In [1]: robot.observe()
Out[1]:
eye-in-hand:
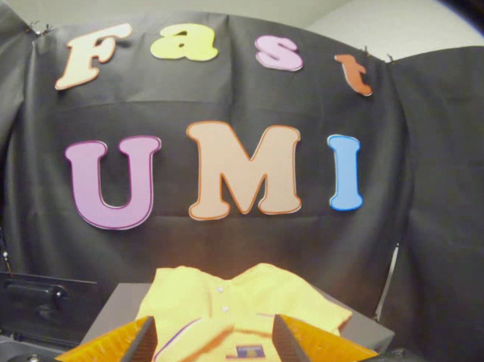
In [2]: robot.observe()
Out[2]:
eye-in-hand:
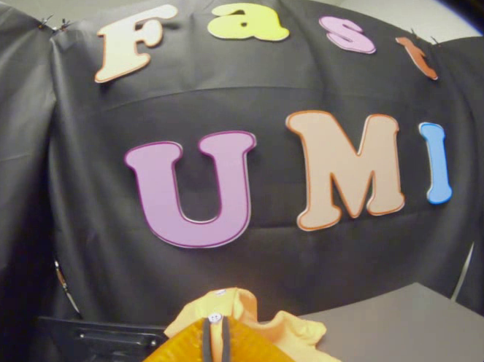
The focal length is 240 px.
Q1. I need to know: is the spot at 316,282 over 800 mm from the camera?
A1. No

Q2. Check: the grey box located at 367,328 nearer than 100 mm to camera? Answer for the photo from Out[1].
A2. No

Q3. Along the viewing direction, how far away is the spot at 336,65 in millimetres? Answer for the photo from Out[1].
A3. 803 mm

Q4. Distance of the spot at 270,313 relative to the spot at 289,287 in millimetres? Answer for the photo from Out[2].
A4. 105 mm

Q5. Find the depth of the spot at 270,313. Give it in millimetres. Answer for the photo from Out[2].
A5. 534 mm

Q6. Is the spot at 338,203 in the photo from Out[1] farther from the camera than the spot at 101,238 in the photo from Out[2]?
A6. Yes

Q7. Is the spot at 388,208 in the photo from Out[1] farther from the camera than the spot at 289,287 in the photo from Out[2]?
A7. Yes

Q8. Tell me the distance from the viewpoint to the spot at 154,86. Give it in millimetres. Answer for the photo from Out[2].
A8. 516 mm

